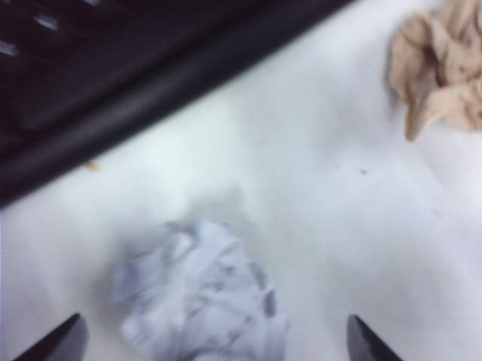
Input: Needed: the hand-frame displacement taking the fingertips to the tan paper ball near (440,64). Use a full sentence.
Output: In gripper coordinates, the offset from the fingertips to the tan paper ball near (440,64) is 79 millimetres right, 56 millimetres up and 66 millimetres forward.
